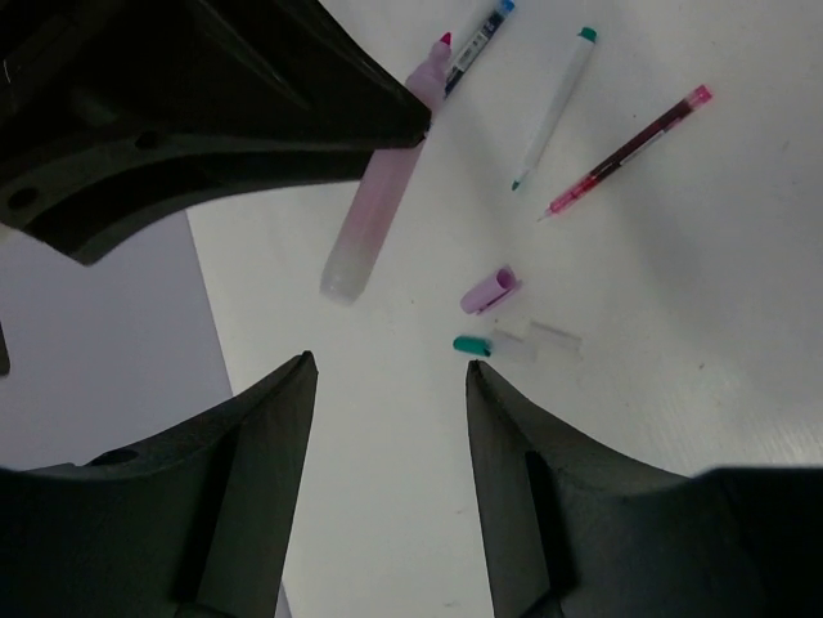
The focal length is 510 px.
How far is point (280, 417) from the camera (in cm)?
11.4
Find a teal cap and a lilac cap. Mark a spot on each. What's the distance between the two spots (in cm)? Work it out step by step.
Teal cap: at (476, 346), depth: about 39.3 cm
Lilac cap: at (498, 286), depth: about 36.1 cm
Difference across the image: about 4.7 cm
Depth difference = 39.3 - 36.1 = 3.2 cm
Total distance = sqrt(difference across the image^2 + depth difference^2) = sqrt(4.7^2 + 3.2^2) = 5.7 cm
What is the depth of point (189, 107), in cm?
13.4
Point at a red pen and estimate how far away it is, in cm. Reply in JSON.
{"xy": [701, 95], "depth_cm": 28.3}
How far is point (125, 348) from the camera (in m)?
0.605
